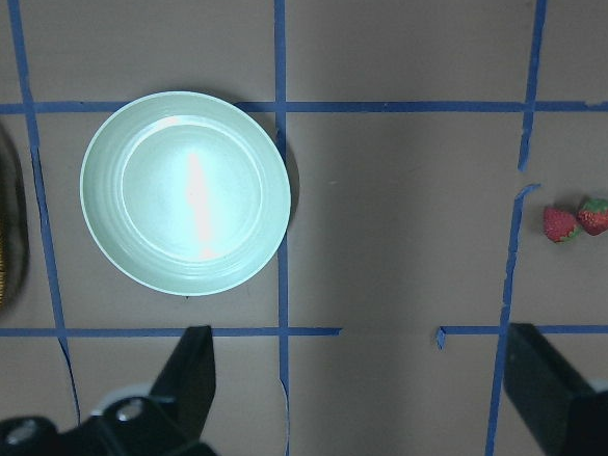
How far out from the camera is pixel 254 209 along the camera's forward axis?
1.586 ft

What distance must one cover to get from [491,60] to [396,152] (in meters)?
0.12

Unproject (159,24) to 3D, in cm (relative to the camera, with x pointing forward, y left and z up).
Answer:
(44.5, 13.2, 18.6)

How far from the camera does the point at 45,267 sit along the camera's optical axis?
0.51 meters

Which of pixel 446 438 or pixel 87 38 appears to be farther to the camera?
pixel 446 438

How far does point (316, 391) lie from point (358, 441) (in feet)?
0.27

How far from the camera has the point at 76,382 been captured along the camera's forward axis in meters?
0.55

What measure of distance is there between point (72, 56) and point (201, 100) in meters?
0.13

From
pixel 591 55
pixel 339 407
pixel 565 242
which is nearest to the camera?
pixel 591 55

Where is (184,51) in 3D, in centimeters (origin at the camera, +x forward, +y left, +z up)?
(45.1, 11.0, 16.4)

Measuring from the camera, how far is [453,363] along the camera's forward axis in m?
0.53

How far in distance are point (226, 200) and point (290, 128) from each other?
96 mm

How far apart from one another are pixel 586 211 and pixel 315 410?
35.7 centimetres

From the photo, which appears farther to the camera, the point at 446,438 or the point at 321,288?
the point at 446,438

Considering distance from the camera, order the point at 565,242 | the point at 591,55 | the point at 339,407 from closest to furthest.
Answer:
the point at 591,55, the point at 565,242, the point at 339,407

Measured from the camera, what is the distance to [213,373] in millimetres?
148

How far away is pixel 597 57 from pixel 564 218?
0.15m

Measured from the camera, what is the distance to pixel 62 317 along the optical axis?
20.82 inches

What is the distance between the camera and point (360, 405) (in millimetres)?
552

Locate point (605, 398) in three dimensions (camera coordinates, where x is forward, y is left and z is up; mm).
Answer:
(104, -66, -37)

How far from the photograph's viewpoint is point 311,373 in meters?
0.54

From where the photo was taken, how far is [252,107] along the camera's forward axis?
0.46 m

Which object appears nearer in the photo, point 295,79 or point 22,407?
point 295,79
